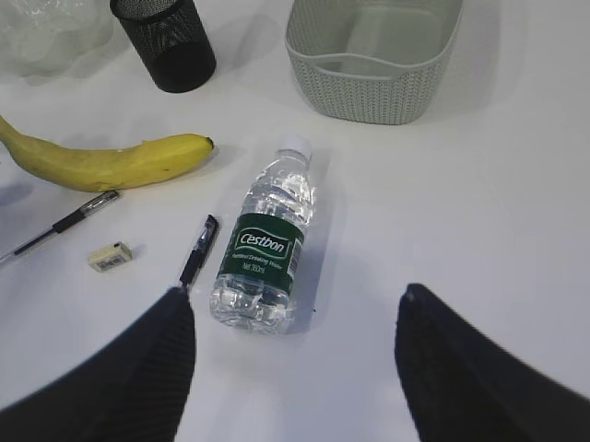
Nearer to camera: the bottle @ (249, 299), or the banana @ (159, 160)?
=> That would be the bottle.
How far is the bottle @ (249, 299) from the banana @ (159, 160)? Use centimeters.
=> Approximately 18.3cm.
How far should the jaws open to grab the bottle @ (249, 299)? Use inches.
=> 2.2in
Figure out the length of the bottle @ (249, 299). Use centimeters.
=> Probably 16.9cm.
